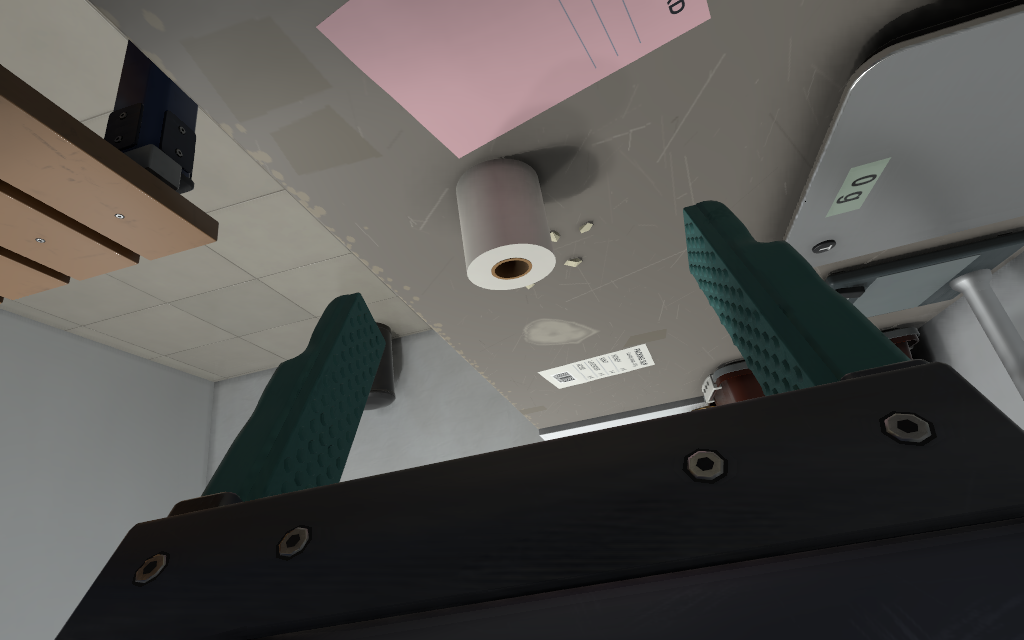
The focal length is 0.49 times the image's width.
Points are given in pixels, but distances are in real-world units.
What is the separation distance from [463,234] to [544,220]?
0.162 ft

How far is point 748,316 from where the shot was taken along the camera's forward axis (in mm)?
102

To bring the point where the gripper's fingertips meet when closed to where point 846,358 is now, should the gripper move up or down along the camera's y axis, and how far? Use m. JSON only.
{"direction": "down", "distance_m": 0.018}

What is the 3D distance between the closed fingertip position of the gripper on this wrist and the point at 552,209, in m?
0.229

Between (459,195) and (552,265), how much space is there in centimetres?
7.3

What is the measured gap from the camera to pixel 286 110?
25.9cm

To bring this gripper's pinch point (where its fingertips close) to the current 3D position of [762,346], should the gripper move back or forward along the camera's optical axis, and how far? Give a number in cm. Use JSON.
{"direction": "back", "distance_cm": 5.2}

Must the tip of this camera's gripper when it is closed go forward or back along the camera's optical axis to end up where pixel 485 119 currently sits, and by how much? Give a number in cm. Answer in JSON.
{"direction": "forward", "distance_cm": 13.1}

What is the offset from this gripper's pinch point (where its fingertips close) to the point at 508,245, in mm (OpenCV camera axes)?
(-5, -30, 137)

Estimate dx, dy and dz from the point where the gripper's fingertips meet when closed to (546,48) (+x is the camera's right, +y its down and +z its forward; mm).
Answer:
(13, -118, 97)

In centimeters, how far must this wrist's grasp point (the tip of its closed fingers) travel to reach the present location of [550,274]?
30.9

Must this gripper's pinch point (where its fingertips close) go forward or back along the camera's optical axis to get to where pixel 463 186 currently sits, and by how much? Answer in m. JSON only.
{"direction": "forward", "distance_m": 0.166}

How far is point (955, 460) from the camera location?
0.050 meters

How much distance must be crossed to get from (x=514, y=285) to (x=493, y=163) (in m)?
0.076

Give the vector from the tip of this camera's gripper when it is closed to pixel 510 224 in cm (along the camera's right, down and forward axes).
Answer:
(-0.4, -4.2, 14.2)

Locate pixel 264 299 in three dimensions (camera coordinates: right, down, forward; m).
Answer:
(-1.029, -0.085, 2.162)

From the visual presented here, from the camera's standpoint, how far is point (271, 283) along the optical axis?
2.058 metres

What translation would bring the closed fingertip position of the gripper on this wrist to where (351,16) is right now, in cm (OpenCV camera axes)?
(-7.1, -11.7, 6.8)

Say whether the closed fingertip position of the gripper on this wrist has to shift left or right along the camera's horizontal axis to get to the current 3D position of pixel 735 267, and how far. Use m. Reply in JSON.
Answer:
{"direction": "right", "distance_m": 0.044}

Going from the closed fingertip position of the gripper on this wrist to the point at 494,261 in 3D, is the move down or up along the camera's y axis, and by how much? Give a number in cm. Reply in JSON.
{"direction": "up", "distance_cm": 2.2}
